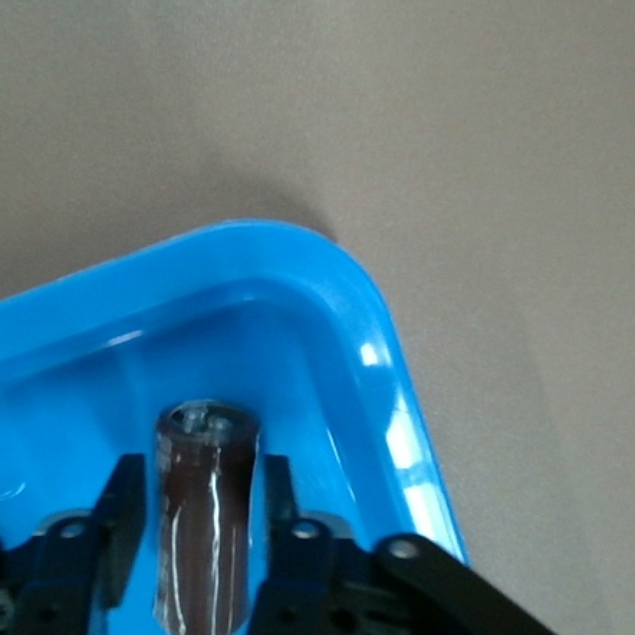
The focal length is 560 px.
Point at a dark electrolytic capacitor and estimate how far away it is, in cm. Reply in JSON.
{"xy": [206, 437], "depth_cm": 14.6}
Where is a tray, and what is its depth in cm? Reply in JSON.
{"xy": [5, 408], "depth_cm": 17.2}
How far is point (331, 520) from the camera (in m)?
0.136
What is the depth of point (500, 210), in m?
0.161
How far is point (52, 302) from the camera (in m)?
0.136
